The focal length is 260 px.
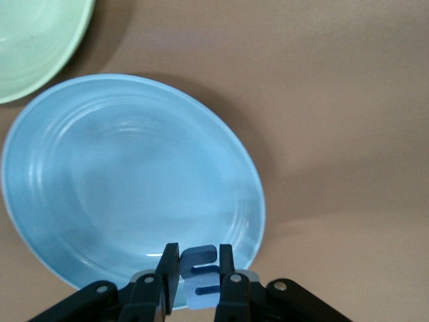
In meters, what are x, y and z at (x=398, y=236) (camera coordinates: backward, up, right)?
(-0.209, -0.061, 0.149)

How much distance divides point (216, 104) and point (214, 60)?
0.029 meters

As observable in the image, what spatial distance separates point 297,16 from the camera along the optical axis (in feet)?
0.522

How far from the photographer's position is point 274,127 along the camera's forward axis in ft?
0.608

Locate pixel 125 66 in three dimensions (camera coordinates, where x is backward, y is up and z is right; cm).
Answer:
(-17.8, 6.6, -6.3)

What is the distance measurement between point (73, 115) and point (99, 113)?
1.9cm

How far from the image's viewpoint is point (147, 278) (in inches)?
4.57

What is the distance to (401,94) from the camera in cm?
17.0

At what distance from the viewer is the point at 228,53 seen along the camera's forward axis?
17.0 centimetres

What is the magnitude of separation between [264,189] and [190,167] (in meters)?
0.060

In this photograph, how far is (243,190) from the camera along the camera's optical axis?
0.197 metres

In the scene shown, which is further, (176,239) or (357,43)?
(176,239)

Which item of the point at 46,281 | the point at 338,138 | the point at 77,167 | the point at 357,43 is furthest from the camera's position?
the point at 46,281

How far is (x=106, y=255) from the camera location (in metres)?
0.238

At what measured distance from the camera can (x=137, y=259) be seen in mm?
238

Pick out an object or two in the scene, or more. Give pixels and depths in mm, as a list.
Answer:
- blue letter [200, 277]: 145 mm

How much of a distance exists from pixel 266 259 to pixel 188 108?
14.8 centimetres

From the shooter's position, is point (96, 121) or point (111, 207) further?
point (111, 207)
